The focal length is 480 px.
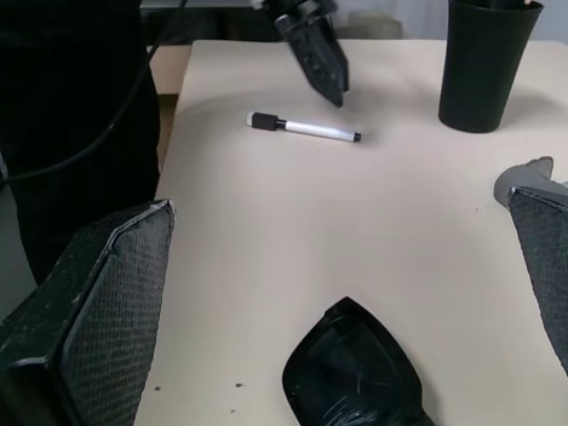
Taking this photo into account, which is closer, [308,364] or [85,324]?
[85,324]

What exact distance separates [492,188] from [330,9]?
19.1 centimetres

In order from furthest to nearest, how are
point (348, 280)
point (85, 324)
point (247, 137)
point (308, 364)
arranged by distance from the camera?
point (247, 137) > point (348, 280) > point (308, 364) > point (85, 324)

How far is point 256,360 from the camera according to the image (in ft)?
0.721

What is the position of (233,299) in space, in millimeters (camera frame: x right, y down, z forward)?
(-26, 44, 249)

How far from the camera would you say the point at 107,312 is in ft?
0.224

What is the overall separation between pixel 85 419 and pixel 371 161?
34.0 cm

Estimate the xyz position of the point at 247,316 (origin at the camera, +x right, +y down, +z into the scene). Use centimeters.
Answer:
(-1.8, 5.1, 24.1)

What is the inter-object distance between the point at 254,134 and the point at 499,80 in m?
0.217

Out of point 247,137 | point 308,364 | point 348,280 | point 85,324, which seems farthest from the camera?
point 247,137

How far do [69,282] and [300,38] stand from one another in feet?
1.177

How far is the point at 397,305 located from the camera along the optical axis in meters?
0.248

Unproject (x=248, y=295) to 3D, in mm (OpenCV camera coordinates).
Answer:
(-18, 43, 252)

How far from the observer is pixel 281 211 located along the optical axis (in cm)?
31.9

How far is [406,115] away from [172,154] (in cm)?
22.7

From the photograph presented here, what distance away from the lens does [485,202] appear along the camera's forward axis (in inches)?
13.19

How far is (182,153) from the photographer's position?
387 mm

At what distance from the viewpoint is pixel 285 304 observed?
0.248 metres

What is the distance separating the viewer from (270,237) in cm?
29.3

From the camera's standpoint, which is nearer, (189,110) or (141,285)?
(141,285)

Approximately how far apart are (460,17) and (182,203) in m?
0.267

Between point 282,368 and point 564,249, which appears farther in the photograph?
point 282,368

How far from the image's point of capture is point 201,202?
325mm
